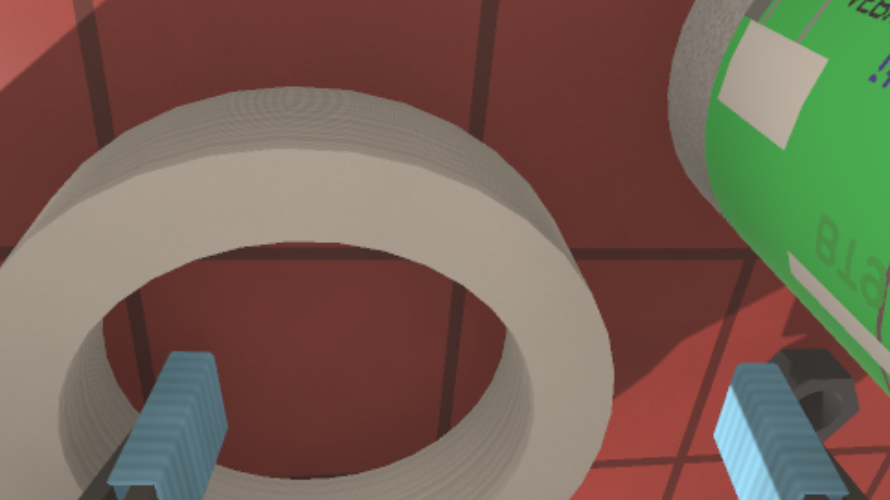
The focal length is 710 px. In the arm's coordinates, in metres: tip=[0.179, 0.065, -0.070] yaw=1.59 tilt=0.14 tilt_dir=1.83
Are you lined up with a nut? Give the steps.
Nut: pixel (819, 375)
Going straight down, the gripper lands at: (468, 366)
Gap right in the image ≈ 0.074 m
Gap up in the image ≈ -0.001 m
Image right, in the arm's axes = (cos(yaw), sin(yaw)) = (cos(1.59), sin(1.59)) = (-0.019, 1.000)
Image up, in the arm's axes = (-sin(yaw), cos(yaw)) = (-1.000, -0.019)
Move = gap right × image right + gap up × image up = 0.074 × (-0.019, 1.000) + (-0.001) × (-1.000, -0.019) = (0.000, 0.074) m
New position = tip + move = (0.179, 0.065) + (0.000, 0.074) = (0.179, 0.139) m
Distance to move = √(0.000² + 0.074²) = 0.074 m
Lined up (within 0.02 m)? 0.074 ≥ 0.02, so no
